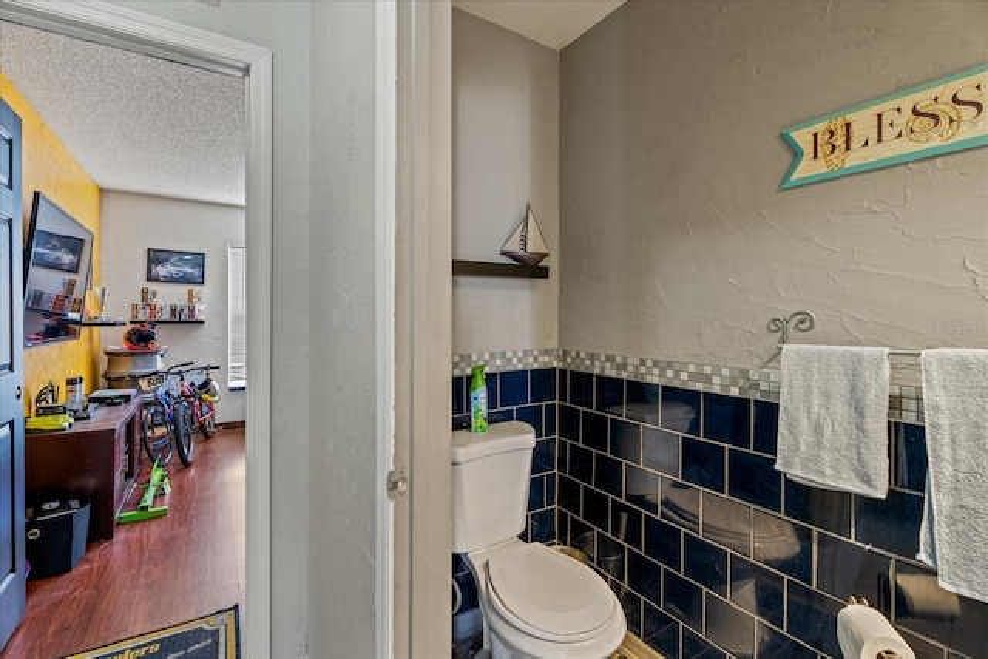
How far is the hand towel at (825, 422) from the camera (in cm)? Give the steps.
Opposite edges: (832, 345), (832, 490)
Physical span ≈ 35.2 cm
Span in the image = 490 − 345 = 145 px
Focal length ≈ 450 px
Distance from the camera = focal length × physical span / span in the image = 450 × 35.2 / 145 = 109.2 cm
